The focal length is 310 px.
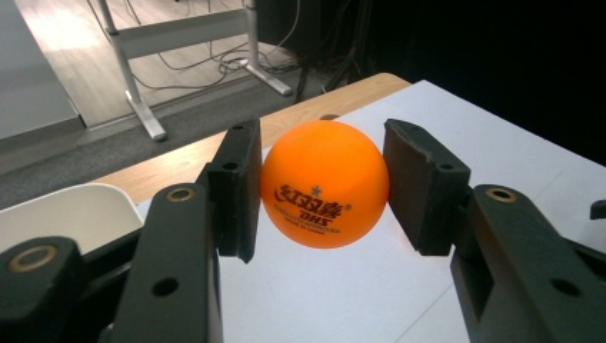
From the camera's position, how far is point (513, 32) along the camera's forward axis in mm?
1120

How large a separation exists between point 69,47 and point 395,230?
2.828 m

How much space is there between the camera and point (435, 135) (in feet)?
1.734

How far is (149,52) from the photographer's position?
163.6 cm

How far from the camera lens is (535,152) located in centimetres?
50.6

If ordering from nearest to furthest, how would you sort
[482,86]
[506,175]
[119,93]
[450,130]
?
[506,175] < [450,130] < [482,86] < [119,93]

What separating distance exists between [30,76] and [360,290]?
1.699 metres

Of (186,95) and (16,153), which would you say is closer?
(16,153)

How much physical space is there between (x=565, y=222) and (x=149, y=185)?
56.2 centimetres

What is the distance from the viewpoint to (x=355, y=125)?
1.768 ft

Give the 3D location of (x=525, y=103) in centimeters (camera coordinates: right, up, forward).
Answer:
(85.6, 25.8, 117.3)

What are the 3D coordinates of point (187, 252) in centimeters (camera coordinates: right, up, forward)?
(-2.2, -1.6, 5.9)

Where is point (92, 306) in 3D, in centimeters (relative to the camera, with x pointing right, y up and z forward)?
(-4.3, -2.8, 6.4)

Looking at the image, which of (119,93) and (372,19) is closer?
(372,19)

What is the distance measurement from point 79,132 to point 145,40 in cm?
57.2

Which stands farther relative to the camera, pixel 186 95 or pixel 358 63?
pixel 186 95

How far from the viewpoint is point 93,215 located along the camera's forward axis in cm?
21.7

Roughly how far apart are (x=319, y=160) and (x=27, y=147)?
1.865 metres

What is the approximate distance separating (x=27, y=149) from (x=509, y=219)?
6.263 ft

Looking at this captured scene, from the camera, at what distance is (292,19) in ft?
6.277

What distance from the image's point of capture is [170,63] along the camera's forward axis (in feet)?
7.165

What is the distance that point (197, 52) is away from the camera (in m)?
2.341

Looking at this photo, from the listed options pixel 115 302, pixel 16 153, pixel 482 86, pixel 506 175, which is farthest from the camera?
pixel 16 153
